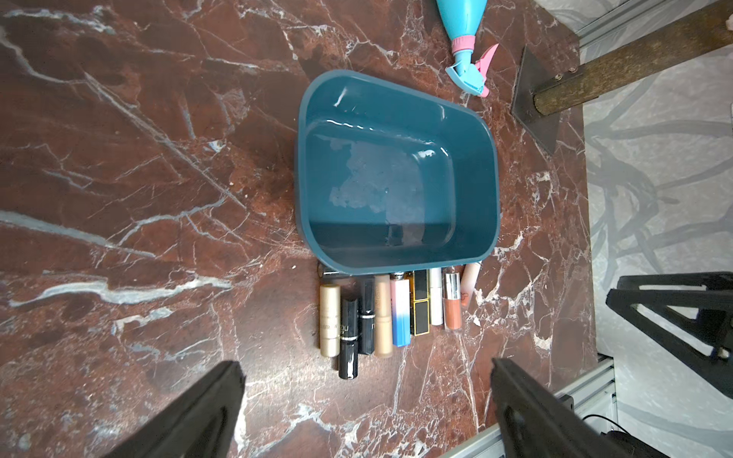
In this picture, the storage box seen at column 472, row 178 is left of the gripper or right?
Right.
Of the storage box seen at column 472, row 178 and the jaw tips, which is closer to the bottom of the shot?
The jaw tips.
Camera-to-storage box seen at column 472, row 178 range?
13.8 in.
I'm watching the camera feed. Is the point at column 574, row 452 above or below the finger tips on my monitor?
Below.
